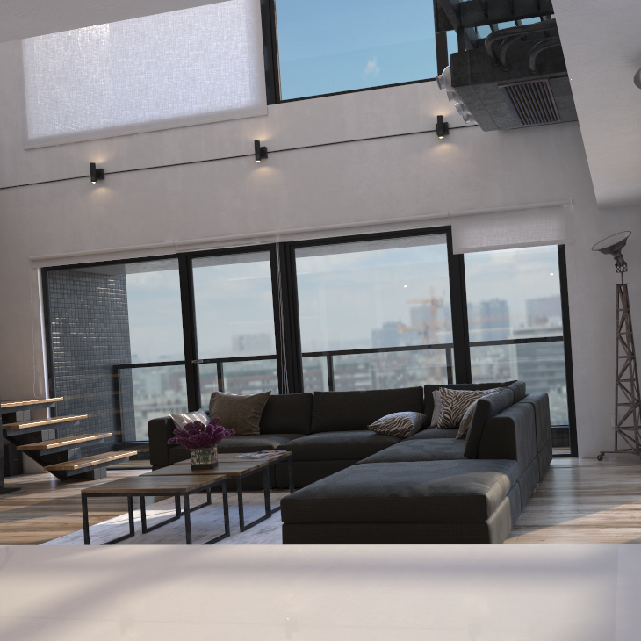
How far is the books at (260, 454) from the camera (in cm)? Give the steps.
Opposite edges: (237, 458), (287, 451)
Actual span ≈ 33.4 cm
Span in the image = √((287 - 237)² + (458 - 451)²) = 50 px
Focal length ≈ 780 px
Depth = focal length × actual span / span in the image = 780 × 33.4 / 50 = 521.0 cm
